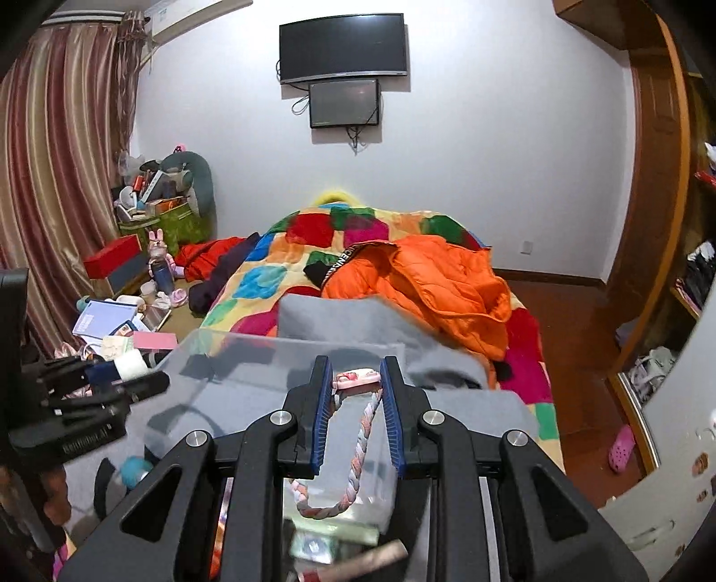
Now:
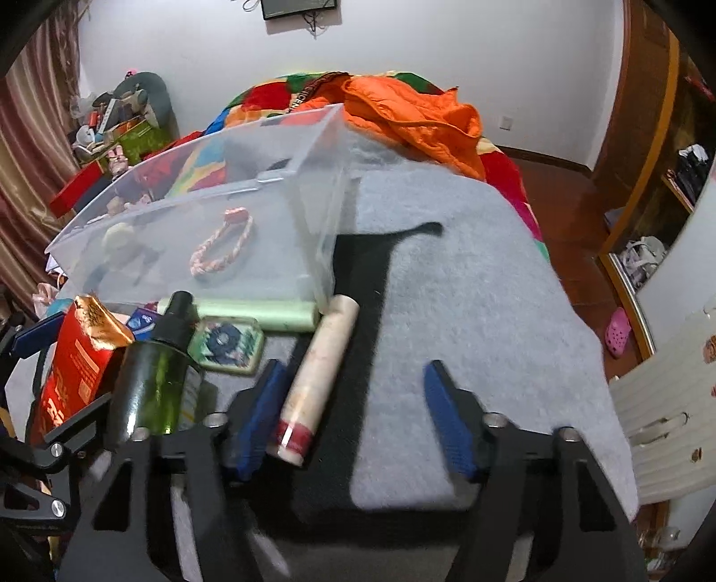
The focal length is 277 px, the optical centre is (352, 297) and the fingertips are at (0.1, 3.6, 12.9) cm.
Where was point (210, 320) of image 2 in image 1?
[303, 532]
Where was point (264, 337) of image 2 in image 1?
[340, 544]
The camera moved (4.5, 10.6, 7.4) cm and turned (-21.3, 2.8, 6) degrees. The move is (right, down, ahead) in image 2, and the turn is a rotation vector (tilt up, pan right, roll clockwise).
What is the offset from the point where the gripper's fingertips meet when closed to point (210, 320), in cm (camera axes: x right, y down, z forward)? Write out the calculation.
Match in image 1: (303, 532)
Lens distortion: noticeable, but triangulation still works here
Corrected for the turn = (303, 532) rotated by (21.3, -2.8, -6) degrees = (315, 397)
Parallax in x = 315 - 210 = 105 px
Pixels from centre = 315 - 352 = -37 px
Depth = (focal length · move right - pixels from centre · move ahead) / parallax = (277 · 4.5 - (-37) · 7.4) / 105 = (1246.5 - (-273.8)) / 105 = 1520.3 / 105 = 14.5 cm
Right of the camera ≈ -8.2 cm
Down from the camera ≈ 1.4 cm
Offset = (right, down, depth) - fingertips = (-8.2, 1.4, 14.5) - (0.1, 3.6, 12.9) = (-8.3, -2.2, 1.6) cm
Between the fingers? no
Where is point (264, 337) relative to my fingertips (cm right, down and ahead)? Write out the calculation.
Match in image 1: (340, 544)
Lens distortion: too large to triangulate
Depth by eye ≈ 14.3 cm
Right of the camera ≈ -4.7 cm
Down from the camera ≈ 2.2 cm
Offset = (right, down, depth) - fingertips = (-4.7, 2.2, 14.3) - (0.1, 3.6, 12.9) = (-4.8, -1.4, 1.4) cm
Between the fingers? no
